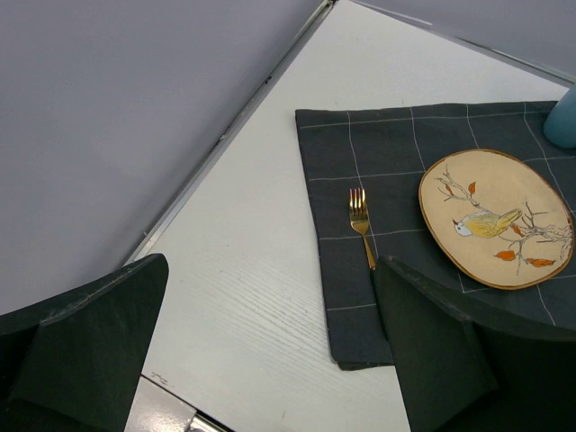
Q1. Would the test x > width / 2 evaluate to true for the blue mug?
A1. yes

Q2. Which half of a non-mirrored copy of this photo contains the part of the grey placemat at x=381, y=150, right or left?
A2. right

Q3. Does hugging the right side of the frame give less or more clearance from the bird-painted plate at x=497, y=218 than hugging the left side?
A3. less

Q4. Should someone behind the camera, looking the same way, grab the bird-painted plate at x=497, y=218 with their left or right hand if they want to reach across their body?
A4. left

